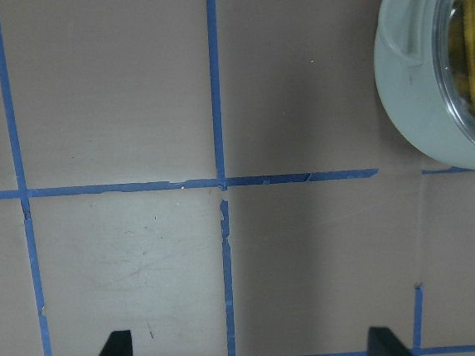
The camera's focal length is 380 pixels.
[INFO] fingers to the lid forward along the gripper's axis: 227 mm
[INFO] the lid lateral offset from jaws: 213 mm right
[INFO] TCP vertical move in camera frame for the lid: up
